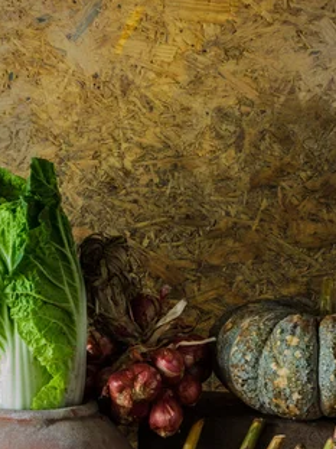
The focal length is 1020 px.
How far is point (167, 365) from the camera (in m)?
2.760
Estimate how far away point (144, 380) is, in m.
2.719
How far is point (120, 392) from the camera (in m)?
2.721
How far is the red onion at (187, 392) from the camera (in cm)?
282.2
